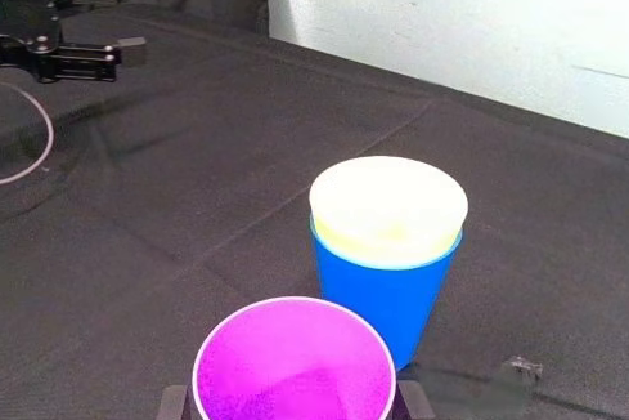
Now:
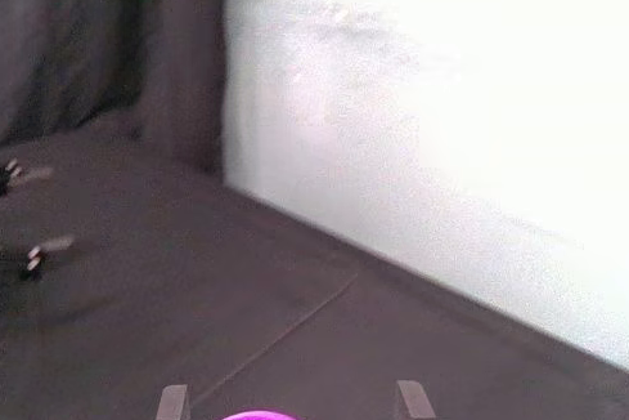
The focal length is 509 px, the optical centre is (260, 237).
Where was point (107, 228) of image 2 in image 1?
[163, 79]
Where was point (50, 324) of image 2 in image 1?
[120, 154]
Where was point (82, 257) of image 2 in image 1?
[142, 102]
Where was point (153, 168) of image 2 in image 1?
[201, 30]
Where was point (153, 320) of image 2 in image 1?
[224, 146]
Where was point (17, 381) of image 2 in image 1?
[96, 198]
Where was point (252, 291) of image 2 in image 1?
[322, 120]
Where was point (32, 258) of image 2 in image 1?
[108, 52]
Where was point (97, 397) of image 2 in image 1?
[177, 206]
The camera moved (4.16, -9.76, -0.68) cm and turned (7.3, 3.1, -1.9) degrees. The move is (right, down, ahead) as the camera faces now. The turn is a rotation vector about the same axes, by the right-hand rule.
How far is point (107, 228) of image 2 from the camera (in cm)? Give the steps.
Match in image 1: (163, 79)
Lens distortion: small
Corrected for the turn = (163, 79) rotated by (-7.3, -3.1, 1.9) degrees = (142, 143)
Parallax in y = 143 − 228 = -85 px
Pixels from centre = 143 − 237 = -94 px
Depth = (focal length × move down − pixels from centre × move ahead) ÷ parallax = (509 × (-9.76) − (-94) × (-0.68)) ÷ (-85) = (-4967.84 − 63.92) ÷ (-85) = -5031.76 ÷ (-85) = 59.2 cm
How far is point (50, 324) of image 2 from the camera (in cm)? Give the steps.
Match in image 1: (120, 154)
Lens distortion: small
Corrected for the turn = (120, 154) rotated by (-7.3, -3.1, 1.9) degrees = (94, 214)
Parallax in y = 214 − 324 = -110 px
Pixels from centre = 214 − 237 = -23 px
Depth = (focal length × move down − pixels from centre × move ahead) ÷ parallax = (509 × (-9.76) − (-23) × (-0.68)) ÷ (-110) = (-4967.84 − 15.64) ÷ (-110) = -4983.48 ÷ (-110) = 45.3 cm
